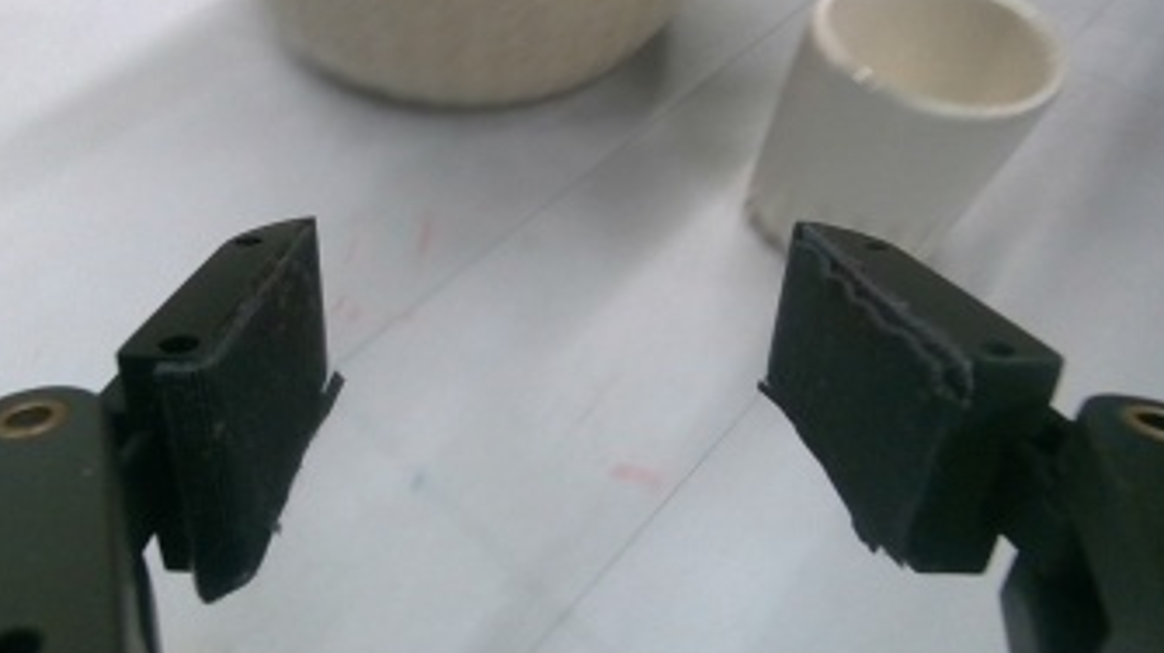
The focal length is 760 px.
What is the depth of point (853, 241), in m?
0.105
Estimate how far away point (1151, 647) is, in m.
0.054
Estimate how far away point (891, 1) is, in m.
0.215
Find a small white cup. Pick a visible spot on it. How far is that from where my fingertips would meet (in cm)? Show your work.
Where the fingertips would meet: at (533, 311), depth ~ 10.8 cm
Small white cup: at (925, 67), depth ~ 22.4 cm
Forward = object depth - fingertip depth = 22.4 - 10.8 = 11.6 cm
Right of the fingertips ~ 12.2 cm
Down from the fingertips ~ -7.8 cm
Distance = sqrt(forward**2 + right**2 + down**2) = sqrt(11.6**2 + 12.2**2 + (-7.8)**2) = 18.6 cm
